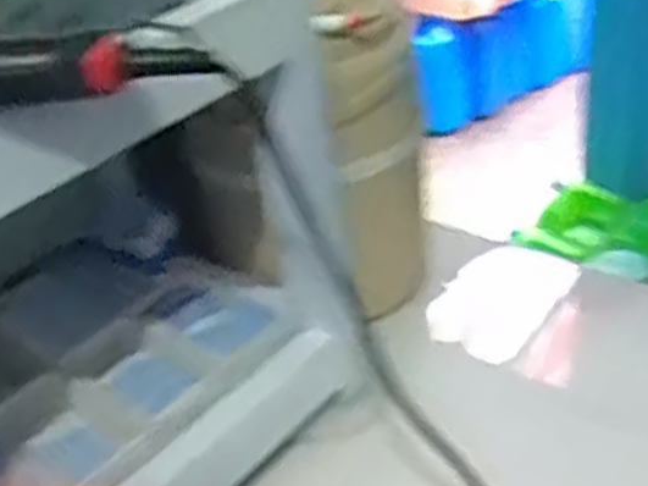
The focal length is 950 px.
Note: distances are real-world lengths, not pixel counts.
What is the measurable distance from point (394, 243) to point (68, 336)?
0.31m

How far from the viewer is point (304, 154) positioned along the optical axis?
0.71 m

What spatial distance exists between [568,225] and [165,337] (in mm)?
1366

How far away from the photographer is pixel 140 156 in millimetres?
826

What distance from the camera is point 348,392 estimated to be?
2.522 ft

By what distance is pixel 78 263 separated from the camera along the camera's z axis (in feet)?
2.77

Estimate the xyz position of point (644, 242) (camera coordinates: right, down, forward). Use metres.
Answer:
(0.652, -0.001, 1.924)

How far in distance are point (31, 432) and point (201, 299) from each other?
0.17 m

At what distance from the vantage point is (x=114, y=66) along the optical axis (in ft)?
1.47

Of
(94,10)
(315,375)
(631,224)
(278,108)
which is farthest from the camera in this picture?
(631,224)

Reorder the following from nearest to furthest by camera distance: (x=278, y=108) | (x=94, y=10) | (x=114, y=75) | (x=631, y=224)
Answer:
(x=114, y=75) < (x=94, y=10) < (x=278, y=108) < (x=631, y=224)

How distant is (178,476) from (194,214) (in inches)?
8.83

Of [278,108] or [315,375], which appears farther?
[315,375]

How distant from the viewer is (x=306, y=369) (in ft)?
2.55

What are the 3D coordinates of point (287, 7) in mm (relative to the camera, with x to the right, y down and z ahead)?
(-24, -155, 638)

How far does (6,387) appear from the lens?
2.790 ft

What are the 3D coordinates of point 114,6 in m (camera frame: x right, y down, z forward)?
(-0.133, -0.149, 0.612)

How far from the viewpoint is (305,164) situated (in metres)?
0.71

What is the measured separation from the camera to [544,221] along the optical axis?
196.3 centimetres

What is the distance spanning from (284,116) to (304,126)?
1.6 centimetres

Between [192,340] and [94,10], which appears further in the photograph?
[192,340]

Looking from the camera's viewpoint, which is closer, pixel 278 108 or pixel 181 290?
pixel 278 108

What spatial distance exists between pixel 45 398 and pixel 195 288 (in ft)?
0.50
